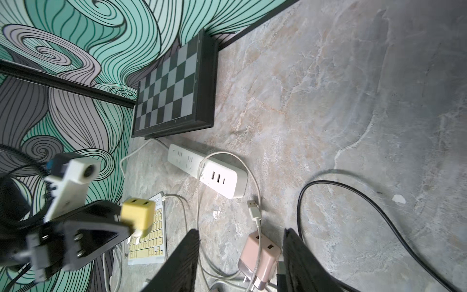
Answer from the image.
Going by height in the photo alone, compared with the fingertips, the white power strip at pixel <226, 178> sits higher.
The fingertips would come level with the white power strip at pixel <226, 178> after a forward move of 14.2 cm.
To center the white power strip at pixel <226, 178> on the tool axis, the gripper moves 1.9 cm to the left and 7.0 cm down.
